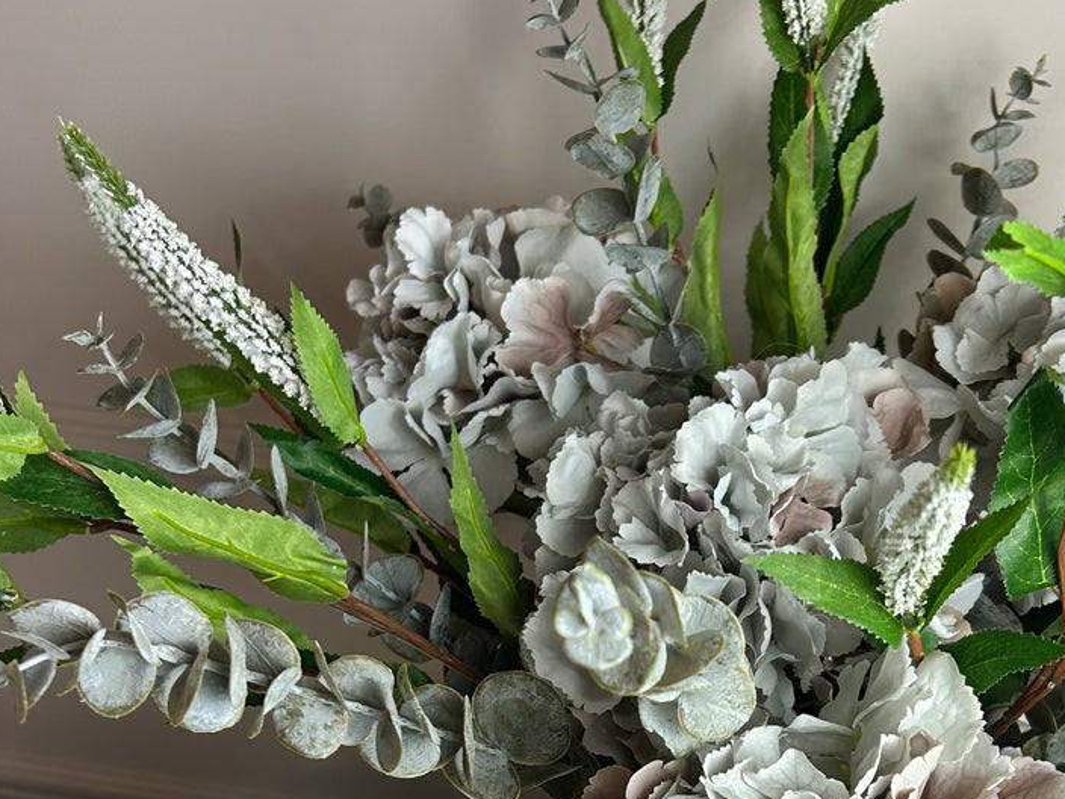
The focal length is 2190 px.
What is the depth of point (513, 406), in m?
0.857
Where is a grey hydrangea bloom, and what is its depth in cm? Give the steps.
Pixel: (748, 494)
Opposite edges: (542, 562), (926, 433)
Size in pixels = √((926 − 542)² + (562 − 433)²) = 405 px
Physical size ≈ 14.2 cm
Depth = focal length × physical size ÷ size in pixels = 2190 × 14.2 ÷ 405 = 76.8 cm
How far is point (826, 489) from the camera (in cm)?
76.9
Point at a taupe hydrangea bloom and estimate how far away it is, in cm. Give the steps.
Pixel: (490, 345)
Opposite edges: (372, 442), (608, 248)
Size in pixels = √((608 − 372)² + (442 − 248)²) = 306 px
Physical size ≈ 12.0 cm
Depth = focal length × physical size ÷ size in pixels = 2190 × 12.0 ÷ 306 = 85.9 cm
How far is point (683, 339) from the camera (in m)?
0.831
